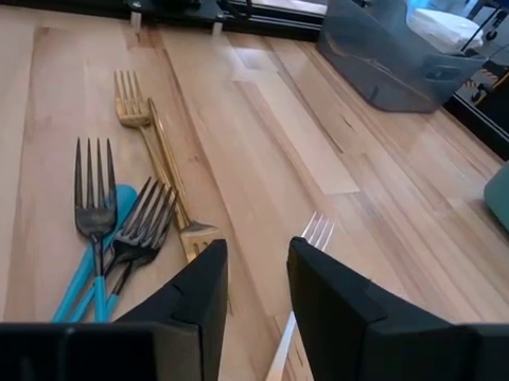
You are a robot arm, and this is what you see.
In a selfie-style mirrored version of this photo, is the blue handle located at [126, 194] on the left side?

no

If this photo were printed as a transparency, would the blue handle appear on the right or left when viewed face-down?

right

